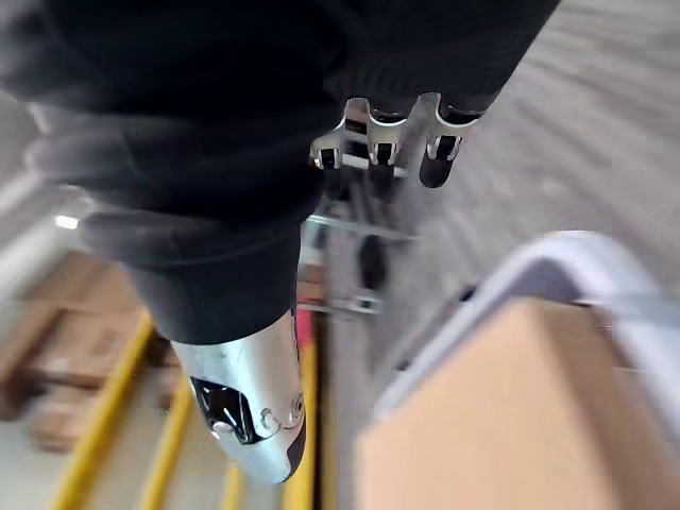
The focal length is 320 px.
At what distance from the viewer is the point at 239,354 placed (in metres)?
0.076

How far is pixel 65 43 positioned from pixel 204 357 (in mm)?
61

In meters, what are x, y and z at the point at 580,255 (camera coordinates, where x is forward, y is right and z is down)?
(0.267, 0.203, -0.009)

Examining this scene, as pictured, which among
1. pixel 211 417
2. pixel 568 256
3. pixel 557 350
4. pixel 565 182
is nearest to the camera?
pixel 211 417

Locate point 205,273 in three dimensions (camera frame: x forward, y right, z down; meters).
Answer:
(0.062, -0.025, 0.001)

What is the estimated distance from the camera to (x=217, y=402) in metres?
0.081

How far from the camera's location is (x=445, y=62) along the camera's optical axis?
63 millimetres

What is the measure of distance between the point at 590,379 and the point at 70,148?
0.878 feet

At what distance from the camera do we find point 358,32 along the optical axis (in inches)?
2.06

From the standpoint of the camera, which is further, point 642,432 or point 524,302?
point 524,302

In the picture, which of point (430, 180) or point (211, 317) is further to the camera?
point (430, 180)

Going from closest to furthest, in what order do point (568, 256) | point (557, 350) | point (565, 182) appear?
point (557, 350) < point (568, 256) < point (565, 182)

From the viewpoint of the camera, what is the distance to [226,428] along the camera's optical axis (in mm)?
84

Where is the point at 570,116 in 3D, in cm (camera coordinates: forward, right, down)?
(87.8, 64.0, -41.0)

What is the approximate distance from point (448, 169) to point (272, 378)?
0.402 ft

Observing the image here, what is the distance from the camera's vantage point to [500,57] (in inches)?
2.53

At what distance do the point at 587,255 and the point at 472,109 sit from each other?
0.250 m

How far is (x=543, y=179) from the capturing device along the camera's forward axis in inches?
36.06

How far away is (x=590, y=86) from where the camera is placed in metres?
0.848

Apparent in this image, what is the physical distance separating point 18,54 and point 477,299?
354 millimetres

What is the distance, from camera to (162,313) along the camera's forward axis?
6.8 centimetres

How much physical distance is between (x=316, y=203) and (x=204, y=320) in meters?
0.034
